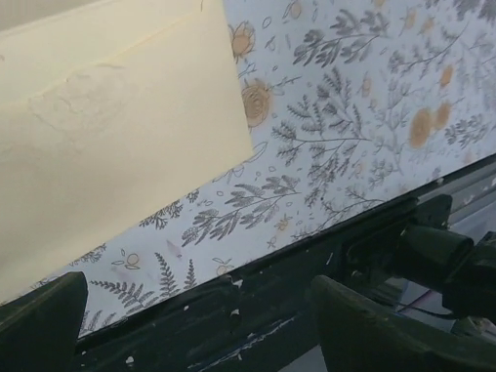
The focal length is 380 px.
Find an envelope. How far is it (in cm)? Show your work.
Location: (22, 171)
Opposite edges: (14, 31), (84, 251)
Size in pixels = √((84 - 14)² + (251 - 31)²) = 231 px
Actual size ≈ 10.9 cm
Depth = focal length · actual size / size in pixels = 380 · 10.9 / 231 = 17.9 cm
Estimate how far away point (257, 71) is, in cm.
24.0
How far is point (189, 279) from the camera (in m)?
0.264
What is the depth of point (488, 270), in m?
0.315
